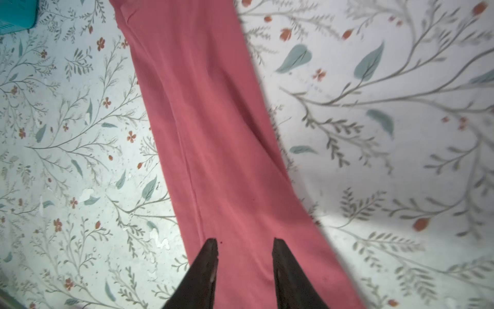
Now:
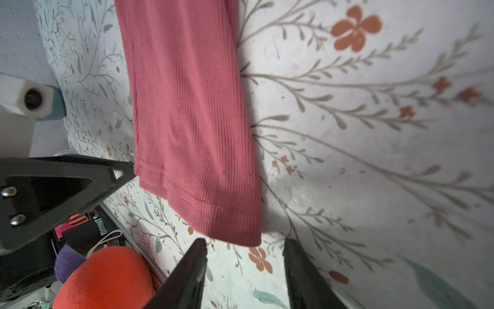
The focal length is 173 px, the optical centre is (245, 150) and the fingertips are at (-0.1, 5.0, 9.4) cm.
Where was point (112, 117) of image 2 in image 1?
[82, 193]
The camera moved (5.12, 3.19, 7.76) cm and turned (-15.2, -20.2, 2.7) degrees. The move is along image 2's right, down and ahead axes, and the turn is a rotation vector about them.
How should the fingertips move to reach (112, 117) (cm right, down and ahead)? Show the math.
Same point in image 1: (82, 193)
Lens distortion: small
Corrected for the turn = (82, 193) rotated by (15.2, 20.2, -2.7) degrees = (175, 147)
Disparity in x = 175 − 112 = 63 px
Pixels from centre = 175 − 245 = -70 px
Depth = (focal length × move right − pixels from centre × move ahead) / disparity = (173 × 5.12 − (-70) × 7.76) / 63 = (885.76 − (-543.2)) / 63 = 1428.96 / 63 = 22.7 cm
Right of the camera ≈ -17.5 cm
Down from the camera ≈ -4.0 cm
Offset = (right, down, depth) − fingertips = (-17.5, -4.0, 22.7) − (-0.1, 5.0, 9.4) = (-17.4, -9.0, 13.3) cm
Would closing now pinch that exact spot? no
